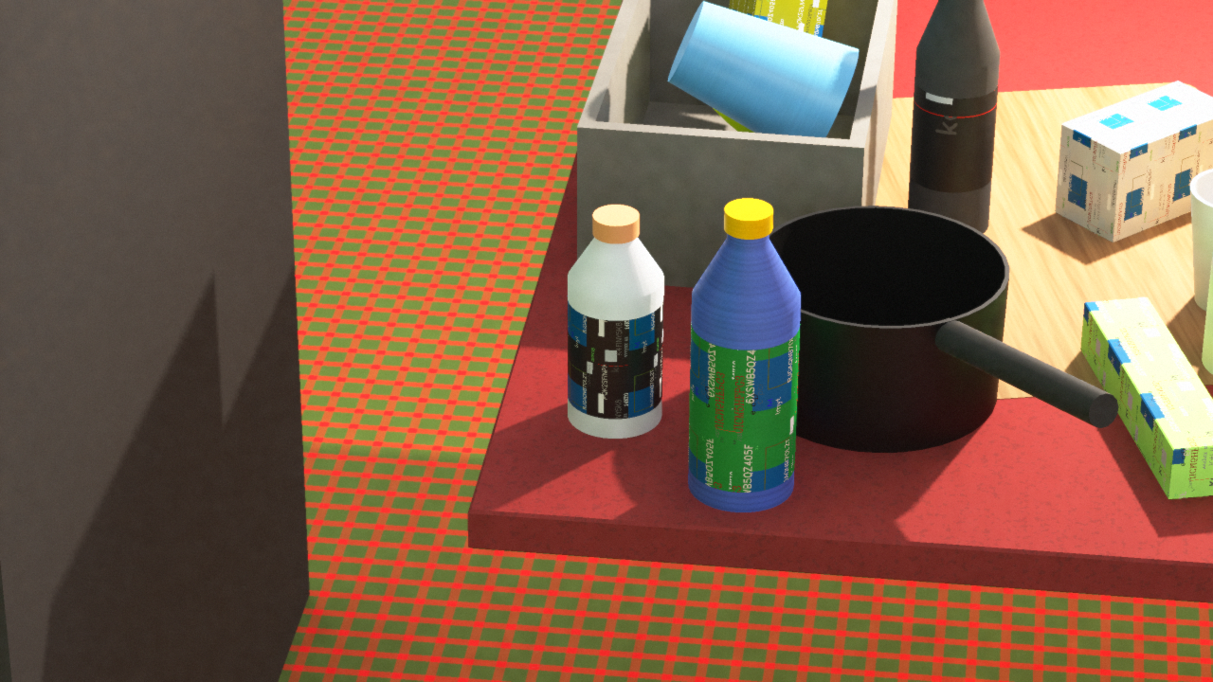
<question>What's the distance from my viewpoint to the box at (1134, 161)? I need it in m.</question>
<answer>The camera is 2.50 m from the box at (1134, 161).</answer>
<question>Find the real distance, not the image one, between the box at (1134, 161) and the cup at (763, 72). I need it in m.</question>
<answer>It comes to 0.29 m.</answer>
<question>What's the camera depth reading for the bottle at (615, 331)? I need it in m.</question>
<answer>It's 2.24 m away.</answer>
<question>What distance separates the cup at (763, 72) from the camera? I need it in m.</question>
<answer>2.42 m or so.</answer>
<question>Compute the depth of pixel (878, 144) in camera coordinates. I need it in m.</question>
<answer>Maybe 2.56 m.</answer>
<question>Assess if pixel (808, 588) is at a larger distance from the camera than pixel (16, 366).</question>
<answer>Yes</answer>
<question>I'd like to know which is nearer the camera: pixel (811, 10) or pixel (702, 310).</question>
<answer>Pixel (702, 310), by the look of it.</answer>
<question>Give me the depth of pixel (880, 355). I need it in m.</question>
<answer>The depth is 2.23 m.</answer>
